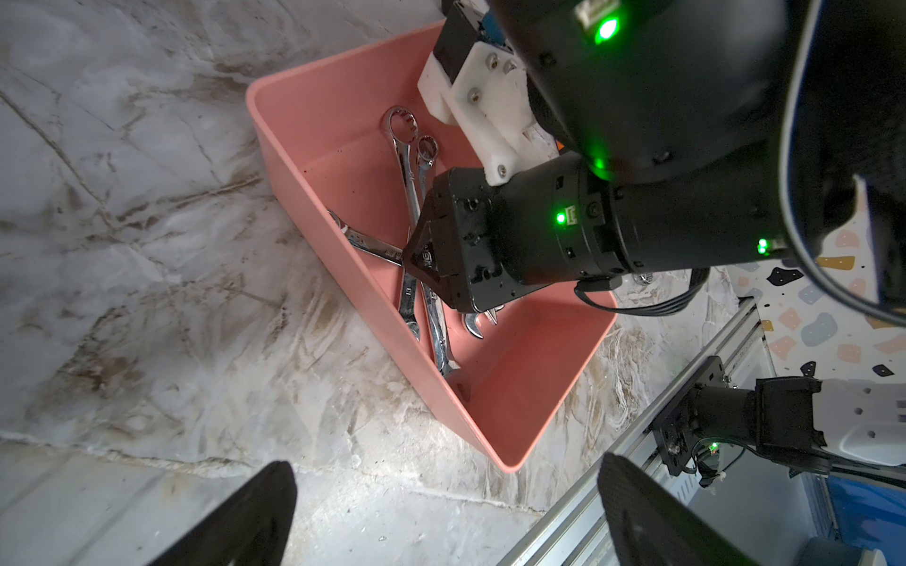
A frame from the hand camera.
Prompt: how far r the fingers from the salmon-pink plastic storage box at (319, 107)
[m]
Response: 0.189

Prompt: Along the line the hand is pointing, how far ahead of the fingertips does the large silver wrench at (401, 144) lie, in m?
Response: 0.214

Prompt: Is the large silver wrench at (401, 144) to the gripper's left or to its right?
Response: left

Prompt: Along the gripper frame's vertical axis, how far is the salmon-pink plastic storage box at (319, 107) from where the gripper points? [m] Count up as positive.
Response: 0.096

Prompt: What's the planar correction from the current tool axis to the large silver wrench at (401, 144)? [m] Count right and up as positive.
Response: -0.037, 0.074

